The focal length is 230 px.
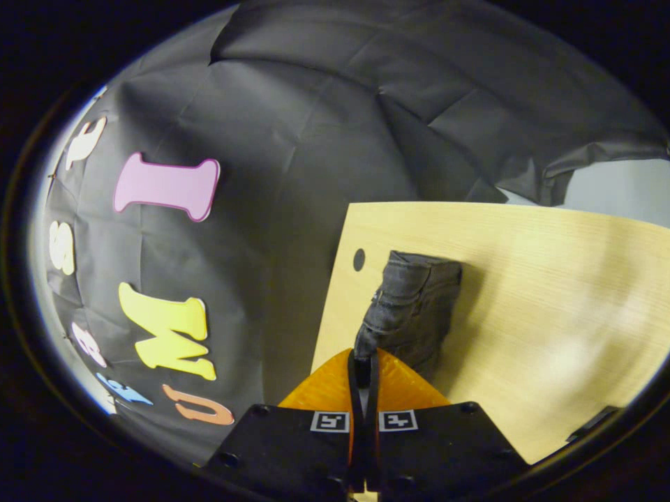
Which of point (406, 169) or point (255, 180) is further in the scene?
point (406, 169)

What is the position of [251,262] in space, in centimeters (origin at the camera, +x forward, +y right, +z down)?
(53.7, -21.1, 3.1)

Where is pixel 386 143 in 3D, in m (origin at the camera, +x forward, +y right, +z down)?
(0.564, 0.138, -0.354)

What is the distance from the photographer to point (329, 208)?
1.995 feet

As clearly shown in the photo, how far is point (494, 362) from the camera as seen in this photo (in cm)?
16.3

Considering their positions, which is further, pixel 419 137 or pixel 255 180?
pixel 419 137

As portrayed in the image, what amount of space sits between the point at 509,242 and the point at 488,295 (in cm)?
7.0

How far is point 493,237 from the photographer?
0.683 feet

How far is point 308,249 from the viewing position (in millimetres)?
607

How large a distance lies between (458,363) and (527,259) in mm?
159

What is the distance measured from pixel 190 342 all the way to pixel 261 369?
0.798ft

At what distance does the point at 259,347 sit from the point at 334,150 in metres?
0.669

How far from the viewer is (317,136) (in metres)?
0.531

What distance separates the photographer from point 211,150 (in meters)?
0.451

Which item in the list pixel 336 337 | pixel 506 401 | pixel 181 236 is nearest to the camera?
pixel 506 401

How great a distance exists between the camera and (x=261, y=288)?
55.7 cm

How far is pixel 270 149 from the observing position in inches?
20.11

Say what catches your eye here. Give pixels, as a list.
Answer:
- waist (412, 300)
